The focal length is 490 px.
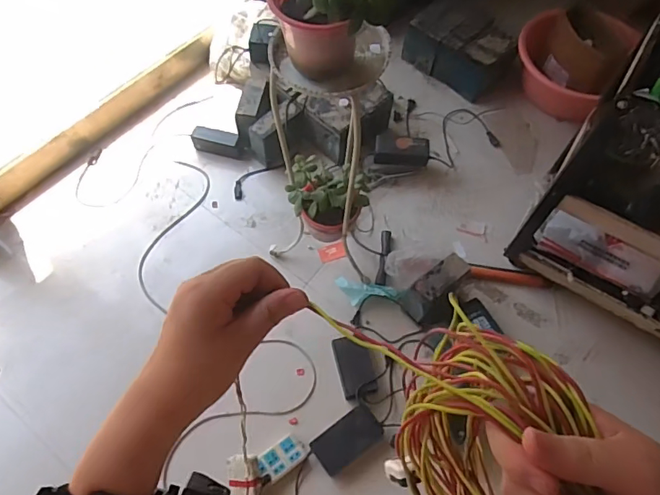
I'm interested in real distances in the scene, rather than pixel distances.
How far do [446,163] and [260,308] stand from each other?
1.386 m

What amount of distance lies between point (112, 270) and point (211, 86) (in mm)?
719

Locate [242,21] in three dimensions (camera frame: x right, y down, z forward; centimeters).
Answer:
(-29.1, -75.0, 160.9)

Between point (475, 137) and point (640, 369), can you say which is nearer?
point (640, 369)

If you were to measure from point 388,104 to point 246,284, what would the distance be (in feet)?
4.416

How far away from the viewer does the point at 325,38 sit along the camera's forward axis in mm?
797

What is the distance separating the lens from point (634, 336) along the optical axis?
1285mm

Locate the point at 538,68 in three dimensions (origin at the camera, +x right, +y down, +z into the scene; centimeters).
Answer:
(70.9, -60.8, 165.1)

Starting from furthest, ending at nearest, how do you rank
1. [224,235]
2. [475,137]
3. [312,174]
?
1. [475,137]
2. [224,235]
3. [312,174]

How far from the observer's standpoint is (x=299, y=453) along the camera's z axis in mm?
1222

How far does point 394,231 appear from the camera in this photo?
4.953 ft

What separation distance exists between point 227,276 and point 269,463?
3.362 ft

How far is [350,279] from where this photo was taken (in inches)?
55.05

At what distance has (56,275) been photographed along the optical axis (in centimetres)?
143.3

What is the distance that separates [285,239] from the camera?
1480 mm

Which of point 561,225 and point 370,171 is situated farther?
point 370,171

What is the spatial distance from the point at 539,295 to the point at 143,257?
1.168 metres

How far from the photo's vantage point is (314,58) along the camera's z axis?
0.820 meters

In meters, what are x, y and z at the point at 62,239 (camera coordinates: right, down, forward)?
(-0.814, -0.024, 1.478)

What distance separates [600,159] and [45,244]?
4.993 ft

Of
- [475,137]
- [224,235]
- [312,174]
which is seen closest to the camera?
[312,174]

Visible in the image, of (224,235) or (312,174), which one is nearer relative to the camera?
(312,174)

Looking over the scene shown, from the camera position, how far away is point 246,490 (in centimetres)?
113.6
